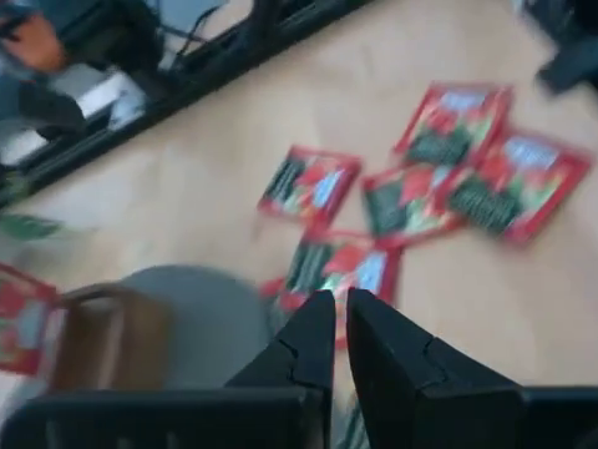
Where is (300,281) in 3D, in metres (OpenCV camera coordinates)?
(0.001, 0.042, 0.298)

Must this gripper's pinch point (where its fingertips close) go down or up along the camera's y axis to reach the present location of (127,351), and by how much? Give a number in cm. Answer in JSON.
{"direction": "down", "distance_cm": 7.5}

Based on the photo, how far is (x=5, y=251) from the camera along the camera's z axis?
1.561 ft

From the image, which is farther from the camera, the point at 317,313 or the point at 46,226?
the point at 46,226

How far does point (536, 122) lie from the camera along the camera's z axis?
0.27 m

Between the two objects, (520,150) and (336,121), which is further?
(336,121)

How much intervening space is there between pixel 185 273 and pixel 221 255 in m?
0.04

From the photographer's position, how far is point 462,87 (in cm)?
31.2

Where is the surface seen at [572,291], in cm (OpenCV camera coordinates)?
(14.9, 3.6, 21.7)

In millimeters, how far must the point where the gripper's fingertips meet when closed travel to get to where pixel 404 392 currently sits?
46

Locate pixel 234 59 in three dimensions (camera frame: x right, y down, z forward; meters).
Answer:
(-0.075, -0.193, 0.473)

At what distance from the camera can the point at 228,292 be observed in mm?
332

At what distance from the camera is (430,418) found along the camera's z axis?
0.06m

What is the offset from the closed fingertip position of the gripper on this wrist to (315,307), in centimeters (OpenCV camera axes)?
(-0.6, -0.2, -1.8)

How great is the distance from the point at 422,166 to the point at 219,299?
0.19 m

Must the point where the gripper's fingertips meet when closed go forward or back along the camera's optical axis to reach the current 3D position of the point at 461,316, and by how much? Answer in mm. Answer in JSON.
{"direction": "forward", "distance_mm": 128}

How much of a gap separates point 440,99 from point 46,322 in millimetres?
352

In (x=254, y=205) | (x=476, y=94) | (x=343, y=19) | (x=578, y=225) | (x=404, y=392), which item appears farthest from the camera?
(x=343, y=19)

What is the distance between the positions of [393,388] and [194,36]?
57.6 centimetres

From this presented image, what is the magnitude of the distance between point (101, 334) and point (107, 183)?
253mm

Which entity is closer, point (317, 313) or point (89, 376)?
point (317, 313)

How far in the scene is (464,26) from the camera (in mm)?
346

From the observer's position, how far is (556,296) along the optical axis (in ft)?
0.72

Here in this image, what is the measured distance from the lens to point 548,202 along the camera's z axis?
0.24 meters

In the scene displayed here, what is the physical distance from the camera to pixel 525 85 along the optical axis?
11.42 inches

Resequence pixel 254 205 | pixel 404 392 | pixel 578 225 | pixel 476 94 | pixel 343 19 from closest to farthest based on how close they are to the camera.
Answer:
pixel 404 392 → pixel 578 225 → pixel 476 94 → pixel 254 205 → pixel 343 19

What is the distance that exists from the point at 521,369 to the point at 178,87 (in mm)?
466
